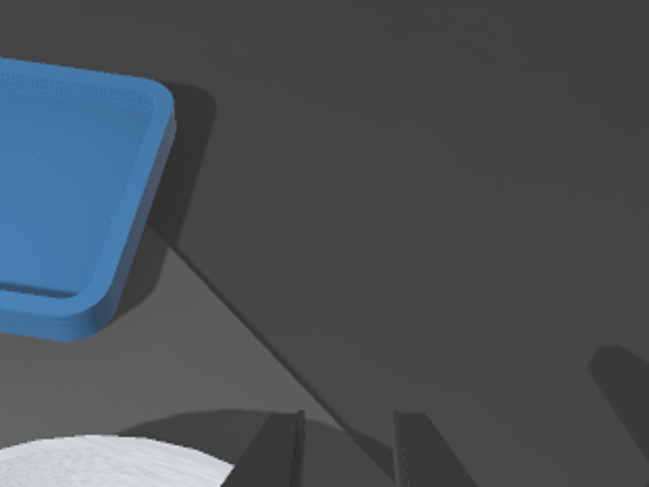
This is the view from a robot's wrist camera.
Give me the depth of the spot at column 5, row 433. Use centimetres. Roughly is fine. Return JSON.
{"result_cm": 24}
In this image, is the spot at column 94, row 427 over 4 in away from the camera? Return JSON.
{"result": true}
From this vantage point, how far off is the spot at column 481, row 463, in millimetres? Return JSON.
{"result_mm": 255}
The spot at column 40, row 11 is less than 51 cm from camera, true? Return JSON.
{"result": true}
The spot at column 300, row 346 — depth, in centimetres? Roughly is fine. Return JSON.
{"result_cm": 28}
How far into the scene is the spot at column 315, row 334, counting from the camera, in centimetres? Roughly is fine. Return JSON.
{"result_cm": 28}
